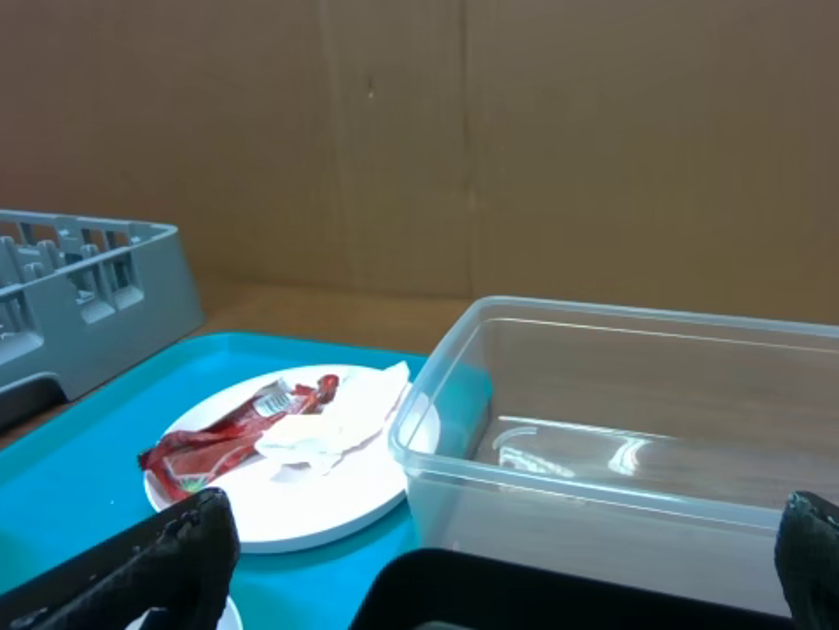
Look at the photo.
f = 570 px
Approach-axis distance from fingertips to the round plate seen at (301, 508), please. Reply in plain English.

Along the gripper's pointing direction, the round plate seen at (301, 508) lies ahead of the fingertips by 0.191 metres.

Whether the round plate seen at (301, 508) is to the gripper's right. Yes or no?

no

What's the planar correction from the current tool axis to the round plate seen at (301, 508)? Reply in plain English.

In the gripper's own frame, pointing the fingers straight at the round plate seen at (301, 508) calls for a shift of 0.124 metres left and 0.180 metres down.

